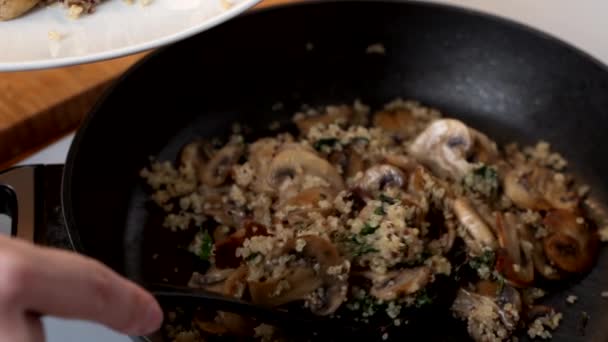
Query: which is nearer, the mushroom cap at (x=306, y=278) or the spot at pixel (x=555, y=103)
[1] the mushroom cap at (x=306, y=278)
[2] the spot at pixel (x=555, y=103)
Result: 1
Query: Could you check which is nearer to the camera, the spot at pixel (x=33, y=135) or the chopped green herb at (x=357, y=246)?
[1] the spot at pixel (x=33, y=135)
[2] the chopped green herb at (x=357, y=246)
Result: 2
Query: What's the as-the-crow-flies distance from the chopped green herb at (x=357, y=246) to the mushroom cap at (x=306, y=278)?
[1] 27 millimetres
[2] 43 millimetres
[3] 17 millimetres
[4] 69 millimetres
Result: 1
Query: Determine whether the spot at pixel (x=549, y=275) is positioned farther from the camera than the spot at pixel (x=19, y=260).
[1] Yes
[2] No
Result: 1
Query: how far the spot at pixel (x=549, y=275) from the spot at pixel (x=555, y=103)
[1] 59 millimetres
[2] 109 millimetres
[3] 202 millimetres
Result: 2
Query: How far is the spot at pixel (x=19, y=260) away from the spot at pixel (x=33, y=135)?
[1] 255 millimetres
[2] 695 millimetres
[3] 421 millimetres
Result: 1
